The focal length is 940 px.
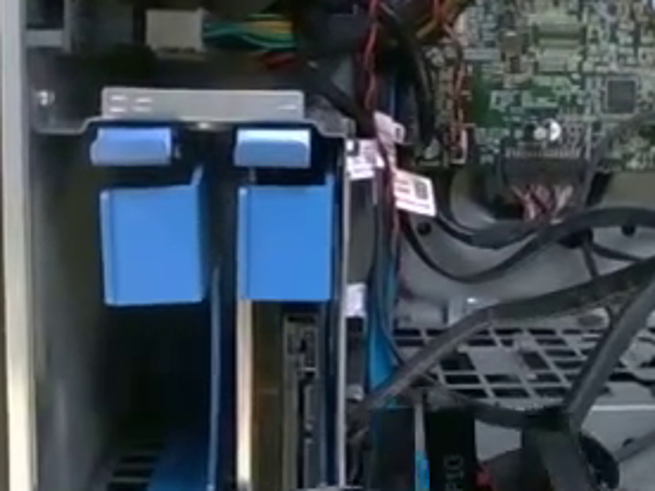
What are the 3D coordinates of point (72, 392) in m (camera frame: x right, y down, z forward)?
(-0.067, 0.038, 0.257)

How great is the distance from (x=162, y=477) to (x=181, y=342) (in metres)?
0.07

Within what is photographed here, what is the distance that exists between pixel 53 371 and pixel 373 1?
0.12 m

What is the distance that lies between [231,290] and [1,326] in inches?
2.18

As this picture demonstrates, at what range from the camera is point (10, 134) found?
19.5 cm

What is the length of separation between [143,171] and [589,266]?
195 mm

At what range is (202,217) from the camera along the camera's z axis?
0.715 feet

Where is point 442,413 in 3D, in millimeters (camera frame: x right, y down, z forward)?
(19, 27, 154)

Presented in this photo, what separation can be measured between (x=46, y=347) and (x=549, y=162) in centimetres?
19.6

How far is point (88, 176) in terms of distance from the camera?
253 millimetres

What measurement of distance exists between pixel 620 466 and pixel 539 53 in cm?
14.9

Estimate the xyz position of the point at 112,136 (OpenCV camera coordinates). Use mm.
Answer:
(-47, -24, 207)

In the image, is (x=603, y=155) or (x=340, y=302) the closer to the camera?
(x=340, y=302)

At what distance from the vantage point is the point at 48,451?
0.775ft

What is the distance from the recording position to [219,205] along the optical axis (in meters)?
0.23

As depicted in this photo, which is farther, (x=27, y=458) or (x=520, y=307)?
(x=520, y=307)

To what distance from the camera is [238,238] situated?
0.21 meters

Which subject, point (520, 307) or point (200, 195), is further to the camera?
point (520, 307)

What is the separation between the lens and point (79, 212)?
0.820 ft

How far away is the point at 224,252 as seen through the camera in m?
0.23

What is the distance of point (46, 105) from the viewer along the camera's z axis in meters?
0.21
